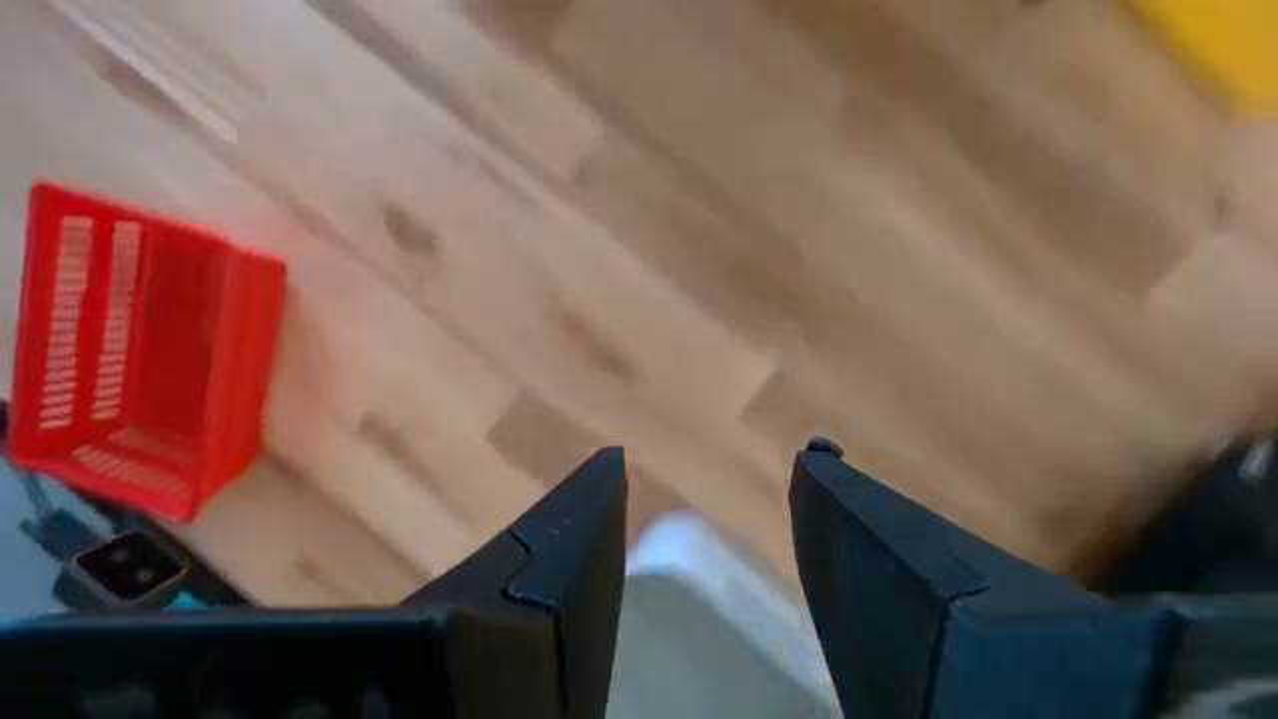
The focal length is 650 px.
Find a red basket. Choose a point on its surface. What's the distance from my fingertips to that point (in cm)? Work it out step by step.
Where the fingertips would meet: at (716, 473), depth ~ 10.9 cm
Red basket: at (152, 302), depth ~ 36.3 cm
Ahead = object depth - fingertip depth = 36.3 - 10.9 = 25.4 cm
Right of the fingertips ~ -29.4 cm
Down from the fingertips ~ -5.2 cm
Total distance = sqrt(ahead**2 + right**2 + down**2) = sqrt(25.4**2 + (-29.4)**2 + (-5.2)**2) = 39.2 cm
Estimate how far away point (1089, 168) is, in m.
0.298
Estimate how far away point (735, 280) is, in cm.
32.7
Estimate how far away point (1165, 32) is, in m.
0.285
